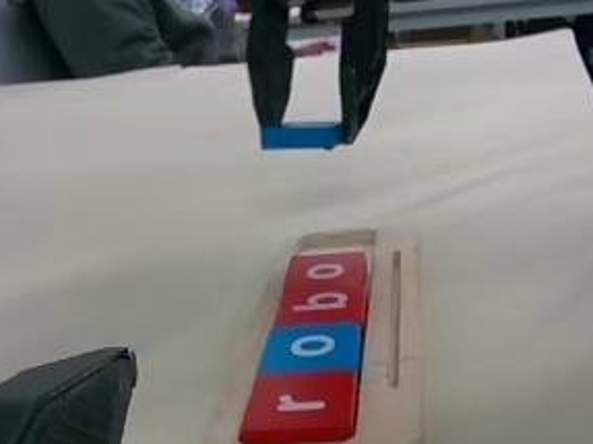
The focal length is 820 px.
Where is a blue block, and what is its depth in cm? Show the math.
Position in the image: (331, 345)
Edges: (265, 349), (360, 349)
Apparent size = 360 − 265 = 95 px
Physical size ≈ 3.0 cm
Depth = focal length × physical size ÷ apparent size = 820 × 3.0 ÷ 95 = 25.9 cm
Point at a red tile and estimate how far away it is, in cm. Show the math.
Position in the image: (294, 407)
Edges: (246, 408), (356, 408)
Apparent size = 356 − 246 = 110 px
Physical size ≈ 3.1 cm
Depth = focal length × physical size ÷ apparent size = 820 × 3.1 ÷ 110 = 23.1 cm
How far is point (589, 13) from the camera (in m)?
1.23
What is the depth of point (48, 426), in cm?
7.3
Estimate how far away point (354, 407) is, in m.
0.23
